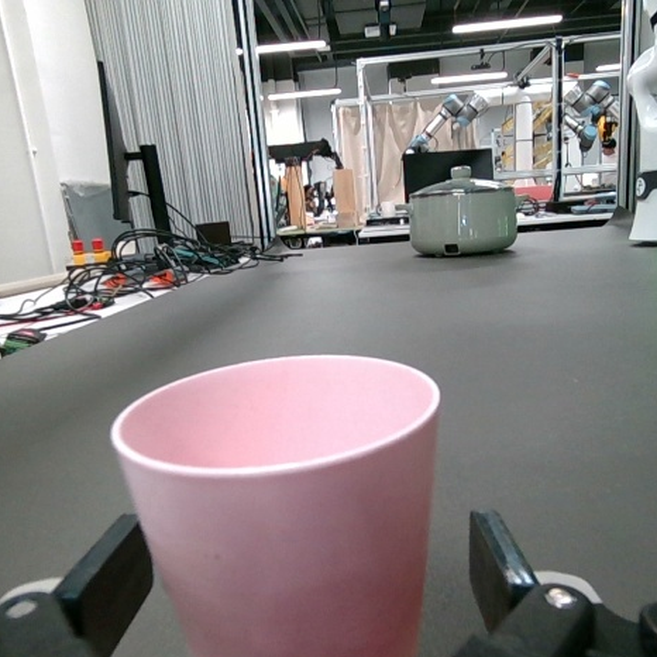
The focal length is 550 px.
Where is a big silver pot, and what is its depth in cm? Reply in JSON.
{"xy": [464, 215], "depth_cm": 117.0}
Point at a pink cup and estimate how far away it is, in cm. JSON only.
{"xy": [279, 475], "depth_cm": 9.4}
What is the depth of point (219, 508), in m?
0.097
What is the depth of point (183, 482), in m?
0.097
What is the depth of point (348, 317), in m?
0.645
